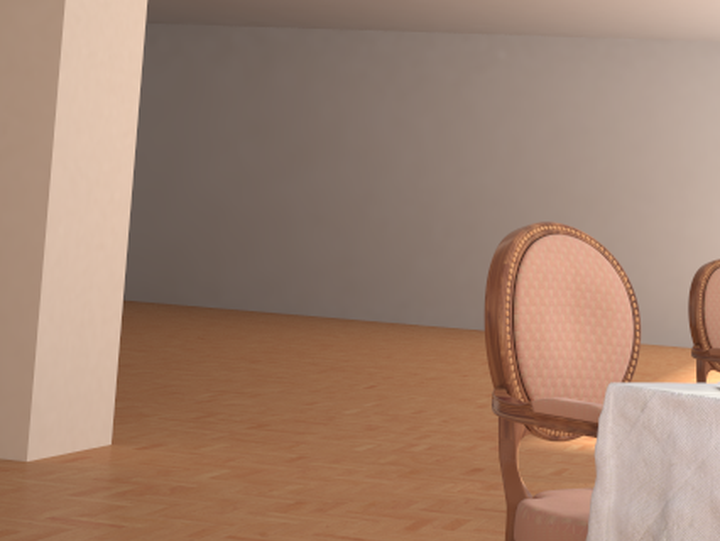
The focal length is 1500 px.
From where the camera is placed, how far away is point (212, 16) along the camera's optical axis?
20547mm

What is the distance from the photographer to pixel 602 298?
113 inches

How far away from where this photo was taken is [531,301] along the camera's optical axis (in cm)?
274

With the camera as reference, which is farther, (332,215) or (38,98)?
(332,215)

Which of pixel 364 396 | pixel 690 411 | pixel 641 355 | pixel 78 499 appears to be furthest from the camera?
pixel 641 355

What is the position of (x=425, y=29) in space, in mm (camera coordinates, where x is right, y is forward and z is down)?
(883, 20188, -3265)

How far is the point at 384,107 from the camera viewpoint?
20594 millimetres

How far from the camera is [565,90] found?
1981cm

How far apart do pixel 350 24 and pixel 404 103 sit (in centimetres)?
131

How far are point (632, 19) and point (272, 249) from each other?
6.12 m

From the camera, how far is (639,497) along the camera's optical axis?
2138mm

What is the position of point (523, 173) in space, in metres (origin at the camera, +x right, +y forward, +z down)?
(2.19, 19.96, -1.30)

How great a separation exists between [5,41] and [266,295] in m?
15.4

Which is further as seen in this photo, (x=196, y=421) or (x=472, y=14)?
(x=472, y=14)

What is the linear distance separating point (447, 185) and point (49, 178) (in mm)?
14866

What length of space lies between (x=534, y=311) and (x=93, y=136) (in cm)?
350

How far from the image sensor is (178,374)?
9.87m

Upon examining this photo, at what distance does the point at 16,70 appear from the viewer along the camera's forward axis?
568 centimetres

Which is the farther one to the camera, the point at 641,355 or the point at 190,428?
the point at 641,355

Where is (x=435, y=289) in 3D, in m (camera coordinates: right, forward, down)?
(1.02, 20.33, 0.26)

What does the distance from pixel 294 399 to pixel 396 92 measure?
12.3 metres

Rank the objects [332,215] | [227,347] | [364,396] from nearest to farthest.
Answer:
[364,396] < [227,347] < [332,215]

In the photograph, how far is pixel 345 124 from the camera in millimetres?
20759
